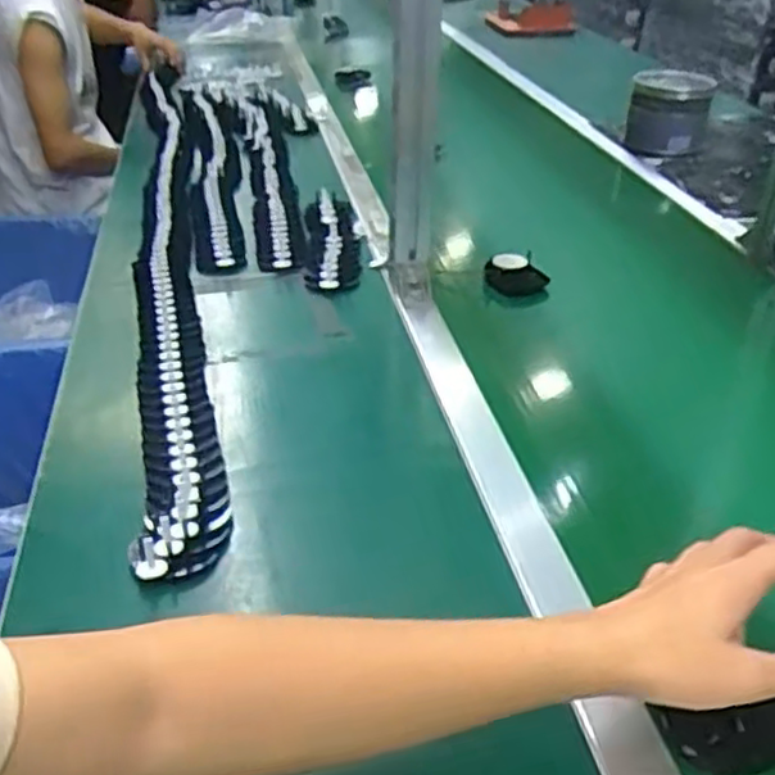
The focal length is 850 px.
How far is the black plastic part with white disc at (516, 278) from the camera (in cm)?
100.4
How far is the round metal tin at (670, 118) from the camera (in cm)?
140.2
